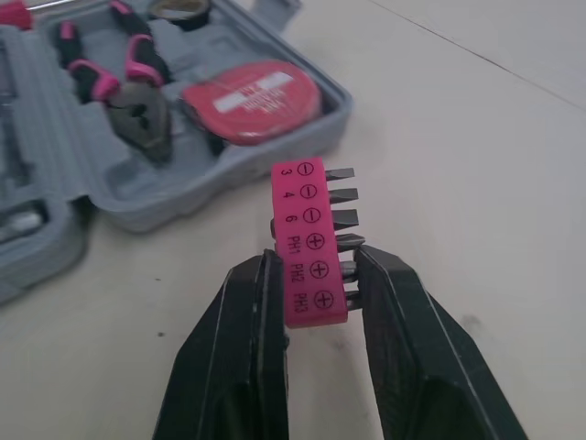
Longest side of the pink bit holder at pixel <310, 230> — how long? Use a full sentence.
The span of the pink bit holder at pixel <310, 230> along its longest direction is 0.047 m.
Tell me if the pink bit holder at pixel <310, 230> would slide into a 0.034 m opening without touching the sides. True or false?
true
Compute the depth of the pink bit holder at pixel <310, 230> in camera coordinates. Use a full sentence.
Relative to the camera, the pink bit holder at pixel <310, 230> sits at a depth of 0.099 m.
